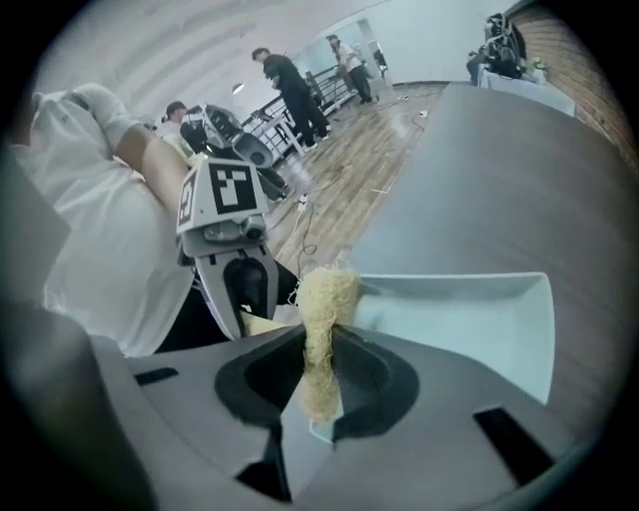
quick q: the straw-coloured fibre scrubber @ (321, 329) under 0.071 metres from the cam? Answer in JSON.
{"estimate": false}
quick q: the spot at (271, 232) under 0.7 metres from the cam? Answer in JSON.
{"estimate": false}
quick q: the spot at (298, 227) under 2 metres from the cam? Answer in JSON.
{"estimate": true}
quick q: the spot at (402, 184) under 0.4 metres from the cam? Answer in JSON.
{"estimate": true}
quick q: the spot at (363, 382) under 0.03 metres from the cam? Answer in JSON.
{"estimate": false}
quick q: the spot at (375, 203) under 2 metres from the cam? Answer in JSON.
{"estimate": true}
